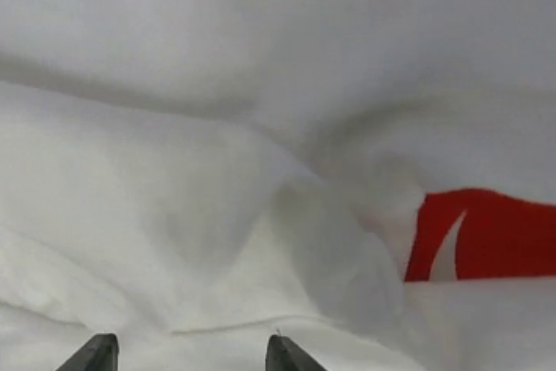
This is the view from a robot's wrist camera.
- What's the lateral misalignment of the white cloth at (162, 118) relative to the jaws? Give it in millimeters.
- left 7 mm
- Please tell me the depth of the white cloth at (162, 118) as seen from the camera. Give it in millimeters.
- 155 mm
